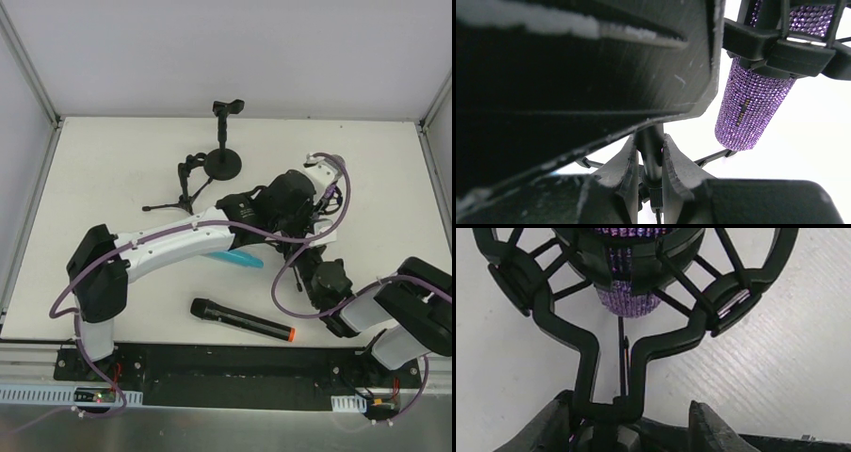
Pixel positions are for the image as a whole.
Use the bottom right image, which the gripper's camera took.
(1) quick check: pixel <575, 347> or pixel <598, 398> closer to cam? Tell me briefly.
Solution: Closer: pixel <575, 347>
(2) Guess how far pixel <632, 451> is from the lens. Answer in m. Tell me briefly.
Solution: Around 0.121 m.
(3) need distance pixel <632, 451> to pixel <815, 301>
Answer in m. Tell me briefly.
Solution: approx 0.234 m
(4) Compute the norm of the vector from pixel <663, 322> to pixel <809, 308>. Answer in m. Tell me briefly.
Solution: Around 0.096 m, point to point.
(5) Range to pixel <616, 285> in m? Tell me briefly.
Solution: Around 0.146 m.
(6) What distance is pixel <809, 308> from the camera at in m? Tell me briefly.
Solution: Around 0.319 m.
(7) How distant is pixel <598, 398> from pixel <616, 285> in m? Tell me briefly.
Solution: It's about 0.180 m.
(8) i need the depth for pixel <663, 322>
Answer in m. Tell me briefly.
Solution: Close to 0.319 m.
